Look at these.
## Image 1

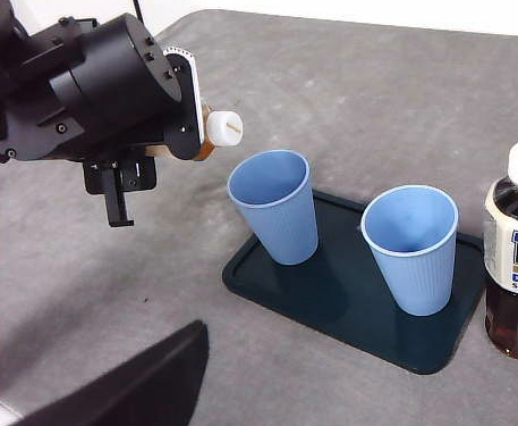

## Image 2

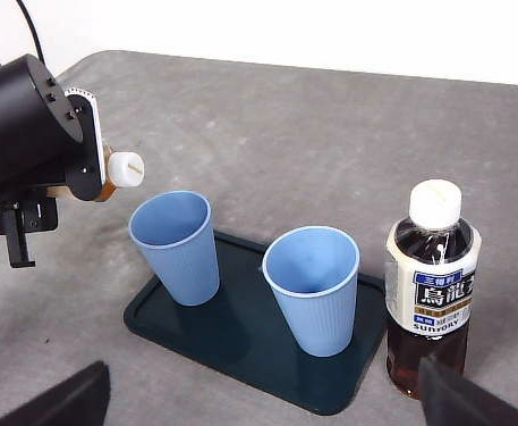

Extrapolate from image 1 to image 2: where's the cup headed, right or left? Left.
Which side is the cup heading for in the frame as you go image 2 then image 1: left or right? Right.
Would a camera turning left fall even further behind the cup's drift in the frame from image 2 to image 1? Yes.
